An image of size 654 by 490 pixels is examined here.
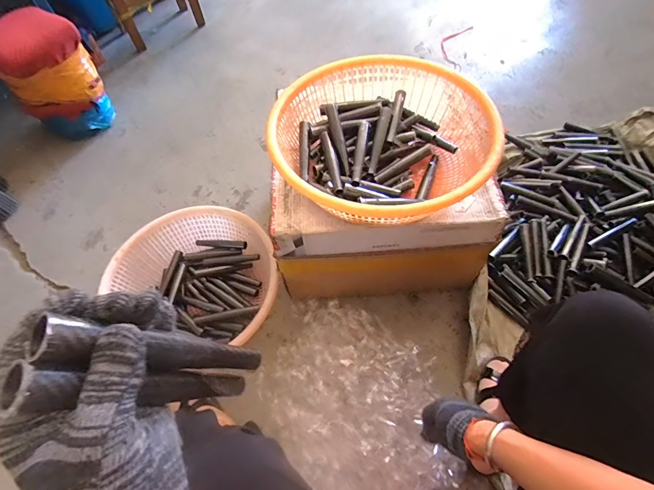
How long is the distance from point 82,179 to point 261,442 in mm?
1082

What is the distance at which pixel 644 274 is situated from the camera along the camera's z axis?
0.846m

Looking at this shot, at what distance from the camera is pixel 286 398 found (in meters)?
0.775

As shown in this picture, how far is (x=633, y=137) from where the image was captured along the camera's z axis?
3.626 ft

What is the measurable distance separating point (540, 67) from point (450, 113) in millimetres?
841

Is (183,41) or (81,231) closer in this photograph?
(81,231)

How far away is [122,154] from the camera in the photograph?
1191mm

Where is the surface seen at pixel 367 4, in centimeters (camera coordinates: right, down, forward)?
(18.5, -109.9, 164.6)

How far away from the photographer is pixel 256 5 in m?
1.681

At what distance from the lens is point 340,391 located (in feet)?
2.408

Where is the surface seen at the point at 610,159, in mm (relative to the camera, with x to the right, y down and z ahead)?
(811, -246, 1030)

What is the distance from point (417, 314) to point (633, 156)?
2.747 ft

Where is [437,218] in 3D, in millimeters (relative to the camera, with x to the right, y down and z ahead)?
(206, -50, 669)

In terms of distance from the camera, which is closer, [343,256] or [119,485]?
[119,485]

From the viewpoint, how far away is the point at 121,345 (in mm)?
191

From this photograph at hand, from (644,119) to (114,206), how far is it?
163.9 cm

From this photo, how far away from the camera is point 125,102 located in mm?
1341

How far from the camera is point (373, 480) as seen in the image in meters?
0.646

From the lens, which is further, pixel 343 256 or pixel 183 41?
pixel 183 41

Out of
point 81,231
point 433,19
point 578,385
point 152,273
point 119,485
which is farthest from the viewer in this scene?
point 433,19

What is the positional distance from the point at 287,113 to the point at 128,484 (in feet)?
2.161

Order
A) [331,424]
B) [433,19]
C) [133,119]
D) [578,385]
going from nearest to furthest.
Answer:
[578,385] < [331,424] < [133,119] < [433,19]

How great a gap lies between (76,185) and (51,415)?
45.49 inches
